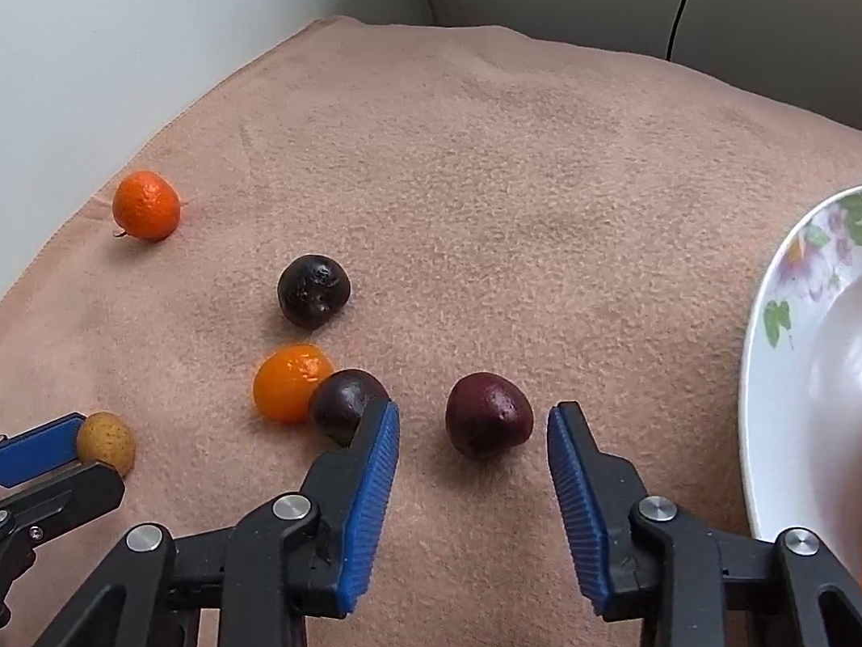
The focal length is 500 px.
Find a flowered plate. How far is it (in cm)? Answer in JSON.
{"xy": [838, 285], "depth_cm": 12.4}
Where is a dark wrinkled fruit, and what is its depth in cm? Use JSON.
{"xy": [489, 413], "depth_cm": 12.9}
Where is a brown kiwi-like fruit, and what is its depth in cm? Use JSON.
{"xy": [103, 439], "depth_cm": 14.0}
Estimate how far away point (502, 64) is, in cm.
26.3
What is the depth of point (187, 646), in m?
0.05
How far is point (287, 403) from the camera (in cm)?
14.7
